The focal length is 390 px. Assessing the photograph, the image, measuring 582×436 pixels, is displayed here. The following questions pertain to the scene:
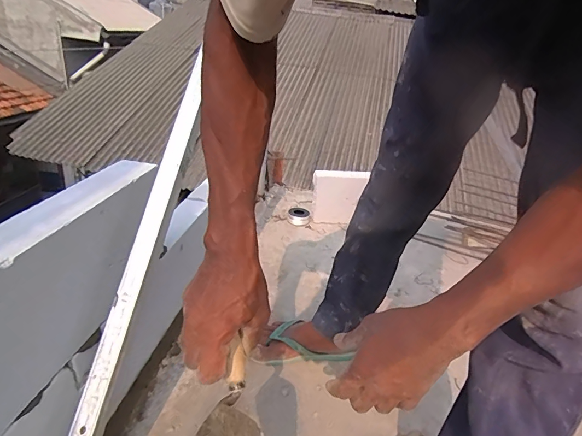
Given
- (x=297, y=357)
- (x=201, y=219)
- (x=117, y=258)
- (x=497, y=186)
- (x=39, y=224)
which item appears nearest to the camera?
(x=39, y=224)

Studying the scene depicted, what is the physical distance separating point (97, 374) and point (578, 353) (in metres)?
0.59

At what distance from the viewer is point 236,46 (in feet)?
1.23

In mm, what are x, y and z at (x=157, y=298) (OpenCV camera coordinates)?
(-292, 177, 859)

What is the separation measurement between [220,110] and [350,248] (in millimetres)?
454

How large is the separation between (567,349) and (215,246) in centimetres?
35.8

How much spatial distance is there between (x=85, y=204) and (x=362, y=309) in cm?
55.5

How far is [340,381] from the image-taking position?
1.383ft

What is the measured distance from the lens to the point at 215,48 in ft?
1.27

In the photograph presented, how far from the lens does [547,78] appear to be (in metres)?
0.44

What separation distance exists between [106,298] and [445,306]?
51.4cm

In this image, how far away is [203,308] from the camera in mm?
397

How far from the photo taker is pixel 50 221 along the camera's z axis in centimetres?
51.0

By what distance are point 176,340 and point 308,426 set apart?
0.36m

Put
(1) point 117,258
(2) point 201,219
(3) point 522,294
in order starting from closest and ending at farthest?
1. (3) point 522,294
2. (1) point 117,258
3. (2) point 201,219

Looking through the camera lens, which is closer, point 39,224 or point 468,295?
point 468,295

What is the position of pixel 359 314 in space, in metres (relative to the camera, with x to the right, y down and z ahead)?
(0.145, 0.205, 0.818)

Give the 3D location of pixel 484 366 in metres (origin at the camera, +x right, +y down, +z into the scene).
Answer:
(0.220, 0.169, 0.437)

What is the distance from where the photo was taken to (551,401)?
0.39 m

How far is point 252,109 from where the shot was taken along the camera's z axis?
1.303 ft

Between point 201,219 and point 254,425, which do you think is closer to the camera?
point 254,425

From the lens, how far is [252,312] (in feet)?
1.35

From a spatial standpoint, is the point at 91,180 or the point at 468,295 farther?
the point at 91,180
